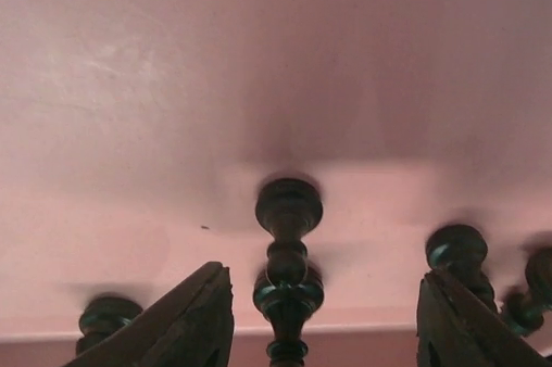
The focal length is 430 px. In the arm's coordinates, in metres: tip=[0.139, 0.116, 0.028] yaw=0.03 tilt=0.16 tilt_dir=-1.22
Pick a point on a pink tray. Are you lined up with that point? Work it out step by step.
Pink tray: at (394, 41)
Going straight down, the gripper lands at: (326, 233)
Error right in the picture ≈ 0.014 m
Error up in the picture ≈ 0.052 m
Picture right, in the arm's axes = (cos(yaw), sin(yaw)) = (cos(0.03), sin(0.03)) = (1.000, 0.030)
Picture up, in the arm's axes = (-sin(yaw), cos(yaw)) = (-0.030, 1.000)
Move = error right × picture right + error up × picture up = 0.014 × (1.000, 0.030) + 0.052 × (-0.030, 1.000) = (0.012, 0.052) m
Target = tip + move = (0.139, 0.116) + (0.012, 0.052) = (0.151, 0.168) m
Distance to move = √(0.012² + 0.052²) = 0.053 m
Lined up (within 0.02 m)? 0.053 ≥ 0.02, so no
